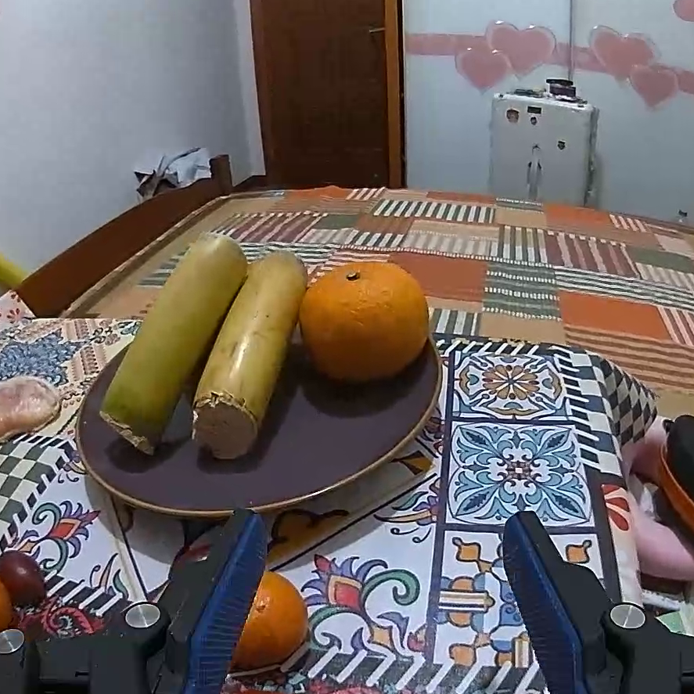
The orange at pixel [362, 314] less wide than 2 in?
nope
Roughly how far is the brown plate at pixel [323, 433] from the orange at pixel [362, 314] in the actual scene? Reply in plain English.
Approximately 2.3 in.
